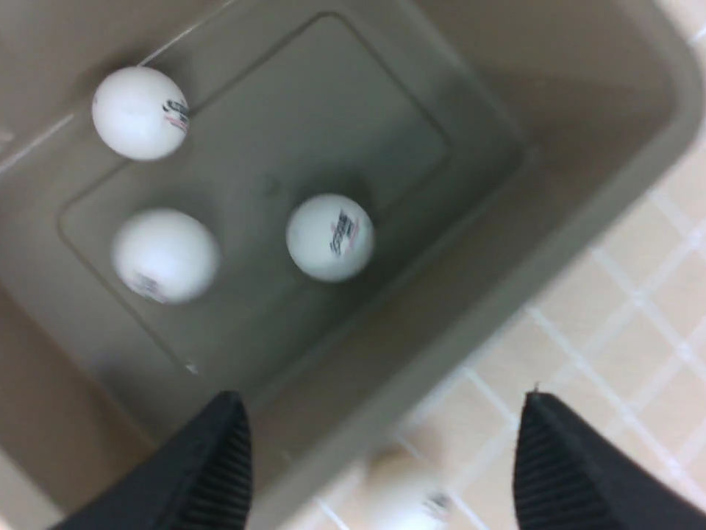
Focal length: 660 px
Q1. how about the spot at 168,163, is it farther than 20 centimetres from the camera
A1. Yep.

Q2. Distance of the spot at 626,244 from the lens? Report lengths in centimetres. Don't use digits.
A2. Thirty-five centimetres.

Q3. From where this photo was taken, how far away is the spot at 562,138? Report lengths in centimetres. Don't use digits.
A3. Thirty-three centimetres.

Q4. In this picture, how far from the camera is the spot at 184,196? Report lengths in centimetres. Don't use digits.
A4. Thirty-two centimetres.

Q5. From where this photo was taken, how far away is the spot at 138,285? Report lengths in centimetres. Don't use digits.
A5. Twenty-nine centimetres.

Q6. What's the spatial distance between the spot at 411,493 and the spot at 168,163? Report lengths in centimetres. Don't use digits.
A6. Nineteen centimetres.

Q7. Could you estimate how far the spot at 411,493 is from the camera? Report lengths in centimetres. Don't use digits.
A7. Twenty-eight centimetres.

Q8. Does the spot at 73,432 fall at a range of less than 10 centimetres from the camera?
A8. Nope.

